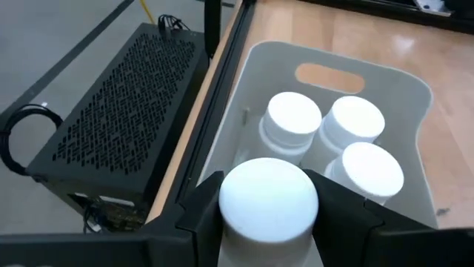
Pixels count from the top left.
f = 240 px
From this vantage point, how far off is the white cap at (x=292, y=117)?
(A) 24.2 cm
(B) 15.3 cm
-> B
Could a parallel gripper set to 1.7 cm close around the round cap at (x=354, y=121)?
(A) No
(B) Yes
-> A
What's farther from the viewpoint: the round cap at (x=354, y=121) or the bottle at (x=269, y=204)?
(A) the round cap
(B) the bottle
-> A
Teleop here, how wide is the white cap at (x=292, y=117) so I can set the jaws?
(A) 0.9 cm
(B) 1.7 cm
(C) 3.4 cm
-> C
